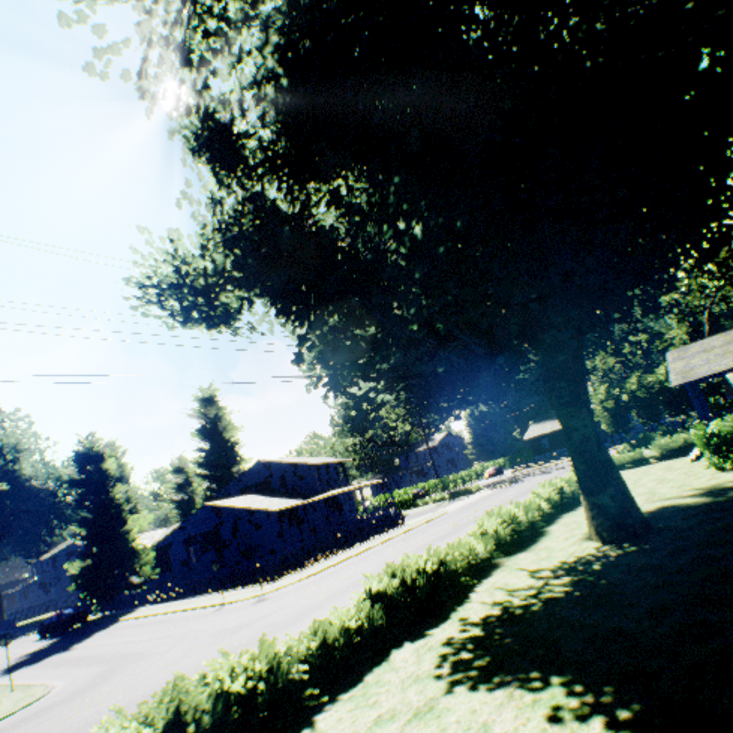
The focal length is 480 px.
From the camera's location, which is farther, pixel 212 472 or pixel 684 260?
pixel 212 472

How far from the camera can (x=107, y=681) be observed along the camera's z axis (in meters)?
17.0

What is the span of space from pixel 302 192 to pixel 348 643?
10.9 meters

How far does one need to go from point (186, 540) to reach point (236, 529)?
5.07 meters

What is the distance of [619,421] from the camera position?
45.6 meters

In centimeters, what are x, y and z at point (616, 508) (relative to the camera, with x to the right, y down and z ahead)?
(815, 464, 1499)

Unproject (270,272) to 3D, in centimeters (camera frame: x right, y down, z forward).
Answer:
(-217, -214, 1124)

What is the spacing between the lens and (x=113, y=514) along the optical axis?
4200 centimetres

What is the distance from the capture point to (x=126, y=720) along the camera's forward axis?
8.20 metres

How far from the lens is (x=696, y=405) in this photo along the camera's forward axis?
81.3 feet

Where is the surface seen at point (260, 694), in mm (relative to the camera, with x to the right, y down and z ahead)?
(-2019, 6265, 8906)

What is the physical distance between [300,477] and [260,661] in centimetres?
4110

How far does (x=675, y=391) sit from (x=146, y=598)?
4885 centimetres

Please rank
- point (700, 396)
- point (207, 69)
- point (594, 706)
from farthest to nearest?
point (700, 396)
point (207, 69)
point (594, 706)

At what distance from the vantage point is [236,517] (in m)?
40.9

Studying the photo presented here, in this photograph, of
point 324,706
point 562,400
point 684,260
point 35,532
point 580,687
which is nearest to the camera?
point 580,687

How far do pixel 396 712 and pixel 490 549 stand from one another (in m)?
10.3

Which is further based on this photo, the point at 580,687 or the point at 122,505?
the point at 122,505

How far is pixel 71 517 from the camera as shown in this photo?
6664 cm

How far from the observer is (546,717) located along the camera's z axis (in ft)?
21.6

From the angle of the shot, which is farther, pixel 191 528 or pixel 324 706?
pixel 191 528

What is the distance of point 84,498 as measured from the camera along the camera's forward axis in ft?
141

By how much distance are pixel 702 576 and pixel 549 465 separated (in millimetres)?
55850
